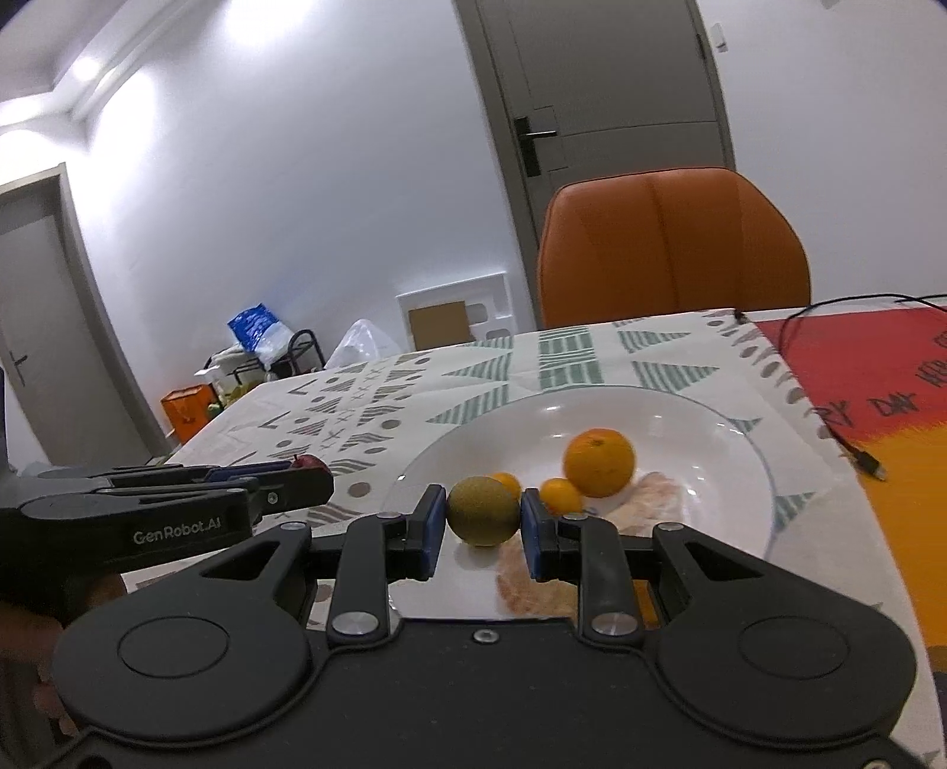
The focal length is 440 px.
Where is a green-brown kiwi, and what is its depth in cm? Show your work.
Location: (483, 510)
Edges: (482, 547), (486, 475)
Span in the image = sqrt((486 - 482)^2 + (547 - 475)^2) = 72 px
True span ≈ 2.2 cm
Distance from the camera = focal length * true span / span in the image = 440 * 2.2 / 72 = 13.4 cm
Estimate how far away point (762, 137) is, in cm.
102.5
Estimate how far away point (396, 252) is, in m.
1.697
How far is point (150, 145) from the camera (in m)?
1.534
